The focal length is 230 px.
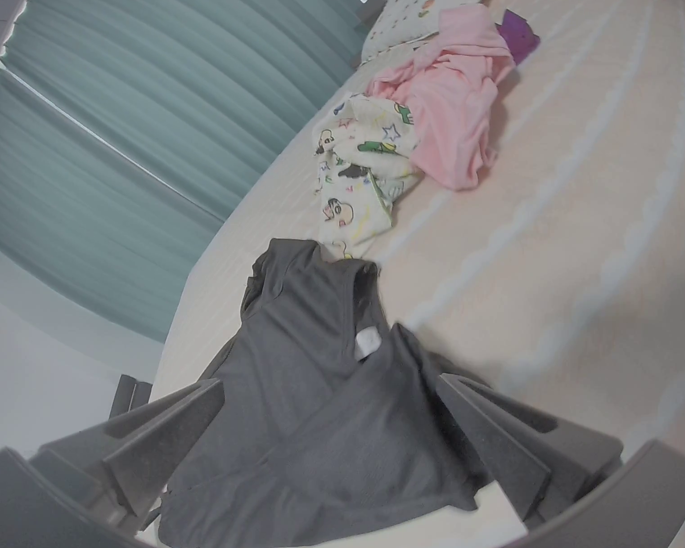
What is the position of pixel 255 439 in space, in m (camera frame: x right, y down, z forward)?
(-0.091, 0.181, 0.213)

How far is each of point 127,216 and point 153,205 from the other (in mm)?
252

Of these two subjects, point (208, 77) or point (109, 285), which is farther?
point (109, 285)

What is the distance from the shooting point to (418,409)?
0.129 meters

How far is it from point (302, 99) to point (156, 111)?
93.4cm

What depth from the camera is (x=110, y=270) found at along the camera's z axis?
57.96 inches

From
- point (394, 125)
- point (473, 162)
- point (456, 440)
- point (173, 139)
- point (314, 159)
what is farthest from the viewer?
point (173, 139)

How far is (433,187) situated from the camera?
0.227 metres

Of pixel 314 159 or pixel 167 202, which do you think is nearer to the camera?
pixel 314 159

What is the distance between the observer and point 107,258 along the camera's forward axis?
1405 millimetres

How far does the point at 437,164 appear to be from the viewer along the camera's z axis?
20.4 centimetres

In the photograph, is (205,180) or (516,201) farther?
(205,180)

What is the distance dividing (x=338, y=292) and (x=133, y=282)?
2.359 m

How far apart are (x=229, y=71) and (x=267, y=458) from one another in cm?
170.9

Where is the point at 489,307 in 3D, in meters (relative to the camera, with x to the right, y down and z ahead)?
(0.098, 0.023, 0.142)

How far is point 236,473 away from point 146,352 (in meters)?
2.638

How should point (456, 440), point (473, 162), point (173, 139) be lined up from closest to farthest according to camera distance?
point (456, 440), point (473, 162), point (173, 139)

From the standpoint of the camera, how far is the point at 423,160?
211 millimetres

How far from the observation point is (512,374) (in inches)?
4.48

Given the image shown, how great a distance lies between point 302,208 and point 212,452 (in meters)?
0.434

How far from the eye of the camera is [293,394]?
0.214 meters

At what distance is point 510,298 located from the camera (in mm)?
134

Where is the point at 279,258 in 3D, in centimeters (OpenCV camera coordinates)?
(-10.5, -2.6, 38.1)
